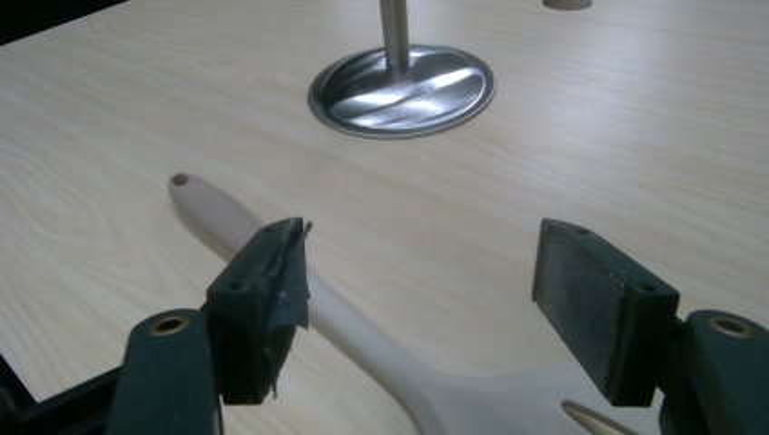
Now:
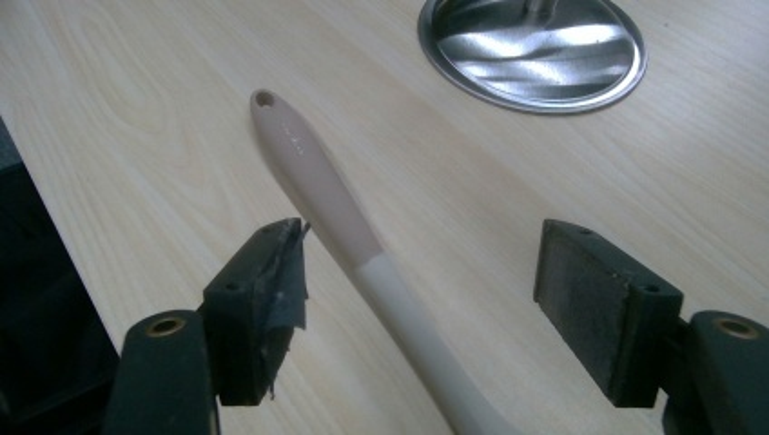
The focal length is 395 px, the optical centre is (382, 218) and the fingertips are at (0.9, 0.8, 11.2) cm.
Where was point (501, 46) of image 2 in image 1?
[382, 98]
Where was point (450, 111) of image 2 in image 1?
[346, 152]
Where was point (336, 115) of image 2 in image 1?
[247, 178]
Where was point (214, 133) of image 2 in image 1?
[140, 219]
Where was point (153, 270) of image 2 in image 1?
[91, 346]
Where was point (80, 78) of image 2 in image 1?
[10, 209]
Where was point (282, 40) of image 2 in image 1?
[193, 137]
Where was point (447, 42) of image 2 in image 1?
[337, 107]
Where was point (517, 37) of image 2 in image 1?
[394, 90]
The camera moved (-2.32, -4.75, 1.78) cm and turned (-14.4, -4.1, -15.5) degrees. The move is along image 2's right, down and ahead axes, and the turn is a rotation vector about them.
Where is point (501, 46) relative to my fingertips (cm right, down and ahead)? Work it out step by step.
In image 1: (382, 98)
Lens distortion: small
With the camera's turn undone = (382, 98) rotated by (14.4, 4.1, 15.5) degrees = (462, -13)
Shift in y = -13 - 46 = -59 px
Pixels from centre = -13 - 218 = -231 px
Depth = (focal length × move down - pixels from centre × move ahead) / shift = (395 × (-4.75) - (-231) × 1.78) / (-59) = (-1876.25 - (-411.18)) / (-59) = -1465.07 / (-59) = 24.8 cm
Right of the camera ≈ 7.5 cm
Down from the camera ≈ -11.0 cm
Offset = (right, down, depth) - fingertips = (7.5, -11.0, 24.8) - (0.9, 0.8, 11.2) = (6.6, -11.8, 13.6) cm
Between the fingers? no
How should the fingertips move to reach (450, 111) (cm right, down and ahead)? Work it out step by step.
In image 1: (346, 152)
Lens distortion: small
With the camera's turn undone = (346, 152) rotated by (14.4, 4.1, 15.5) degrees = (407, 40)
Shift in y = 40 - 111 = -71 px
Pixels from centre = 40 - 218 = -178 px
Depth = (focal length × move down - pixels from centre × move ahead) / shift = (395 × (-4.75) - (-178) × 1.78) / (-71) = (-1876.25 - (-316.84)) / (-71) = -1559.41 / (-71) = 22.0 cm
Right of the camera = (x - centre x) × depth / focal length = (450 - 382) × 22.0 / 395 = 3.8 cm
Down from the camera = (y - centre y) × depth / focal length = (111 - 218) × 22.0 / 395 = -6.0 cm
Offset = (right, down, depth) - fingertips = (3.8, -6.0, 22.0) - (0.9, 0.8, 11.2) = (2.9, -6.8, 10.8) cm
Between the fingers? no
